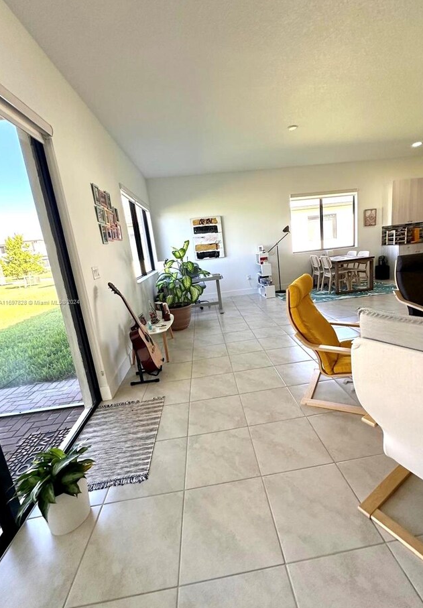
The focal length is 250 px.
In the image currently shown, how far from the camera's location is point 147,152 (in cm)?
392

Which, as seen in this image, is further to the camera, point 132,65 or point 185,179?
point 185,179

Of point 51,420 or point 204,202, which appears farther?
point 204,202

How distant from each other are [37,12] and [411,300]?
373 centimetres

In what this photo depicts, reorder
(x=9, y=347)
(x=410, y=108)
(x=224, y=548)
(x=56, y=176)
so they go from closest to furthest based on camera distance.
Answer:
(x=224, y=548) → (x=9, y=347) → (x=56, y=176) → (x=410, y=108)

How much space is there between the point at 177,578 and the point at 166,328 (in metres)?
2.06

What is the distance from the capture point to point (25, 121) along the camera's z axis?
5.09ft

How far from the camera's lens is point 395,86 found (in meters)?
2.78

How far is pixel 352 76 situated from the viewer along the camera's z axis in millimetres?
2536

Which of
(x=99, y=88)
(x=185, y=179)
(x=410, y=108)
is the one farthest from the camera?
(x=185, y=179)

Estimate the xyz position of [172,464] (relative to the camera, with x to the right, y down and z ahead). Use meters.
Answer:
(-0.24, 0.98, 1.53)

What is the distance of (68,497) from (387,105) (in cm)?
503

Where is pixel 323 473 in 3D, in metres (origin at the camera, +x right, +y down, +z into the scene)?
(0.61, 0.93, 1.37)

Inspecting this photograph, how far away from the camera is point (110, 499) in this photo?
135cm

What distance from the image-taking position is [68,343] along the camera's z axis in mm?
2040

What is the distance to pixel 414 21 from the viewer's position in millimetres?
1916

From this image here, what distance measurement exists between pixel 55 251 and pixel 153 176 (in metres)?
4.14

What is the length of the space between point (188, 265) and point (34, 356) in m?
3.04

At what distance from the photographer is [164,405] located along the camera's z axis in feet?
7.02

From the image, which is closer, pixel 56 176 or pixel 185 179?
pixel 56 176

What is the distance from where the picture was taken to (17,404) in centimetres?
200

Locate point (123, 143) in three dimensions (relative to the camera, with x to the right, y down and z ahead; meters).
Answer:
(-1.24, -2.27, 3.48)

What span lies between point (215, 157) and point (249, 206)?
151cm
